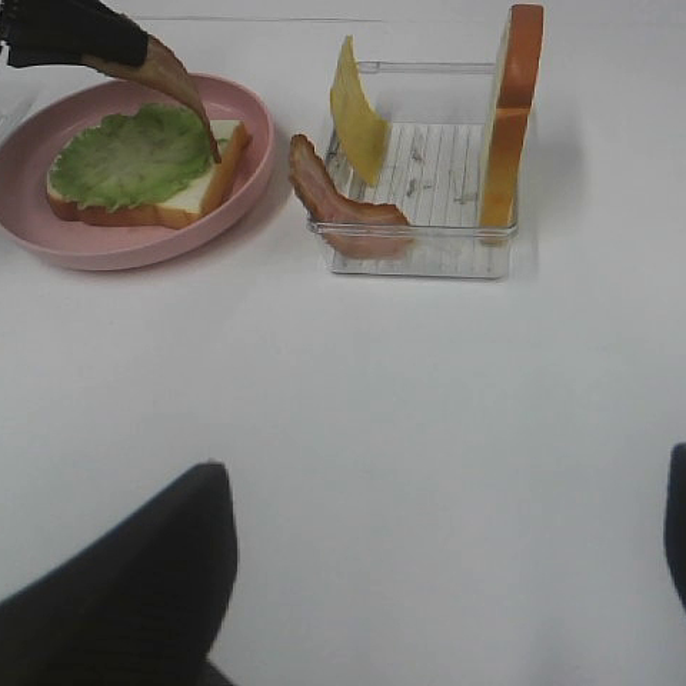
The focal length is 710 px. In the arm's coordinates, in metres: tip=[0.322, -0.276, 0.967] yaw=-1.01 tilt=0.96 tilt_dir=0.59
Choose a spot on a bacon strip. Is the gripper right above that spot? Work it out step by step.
Bacon strip: at (310, 177)
Spot straight below the gripper: below the image
Error right in the image ≈ -0.079 m
Error up in the image ≈ 0.279 m
Image right, in the arm's axes = (cos(yaw), sin(yaw)) = (cos(-1.01), sin(-1.01)) = (0.532, -0.847)
Image up, in the arm's axes = (-sin(yaw), cos(yaw)) = (0.847, 0.532)
Move = error right × image right + error up × image up = -0.079 × (0.532, -0.847) + 0.279 × (0.847, 0.532) = (0.194, 0.215) m
Goal = tip + move = (0.322, -0.276) + (0.194, 0.215) = (0.516, -0.061) m
Length of the move = √(0.194² + 0.215²) = 0.290 m
Lined up (within 0.02 m)? 0.290 ≥ 0.02, so no
